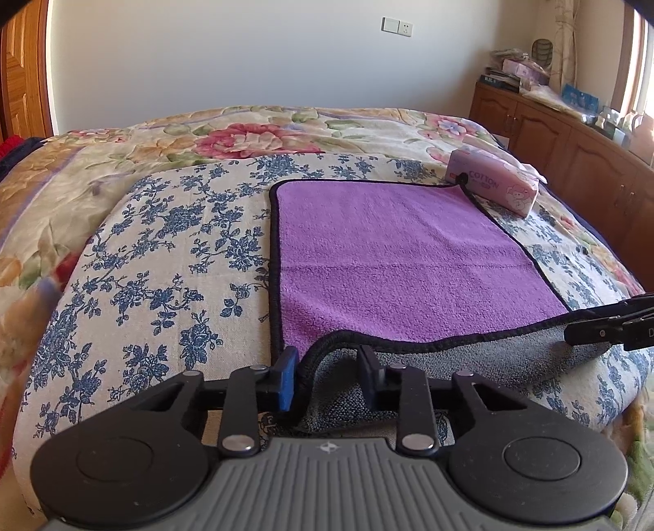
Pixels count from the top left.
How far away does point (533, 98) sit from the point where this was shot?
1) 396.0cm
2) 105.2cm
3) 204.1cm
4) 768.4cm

2) 105.2cm

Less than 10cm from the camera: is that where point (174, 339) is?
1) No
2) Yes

1) No

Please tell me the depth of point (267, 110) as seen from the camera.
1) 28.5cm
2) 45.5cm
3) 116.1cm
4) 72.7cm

4) 72.7cm

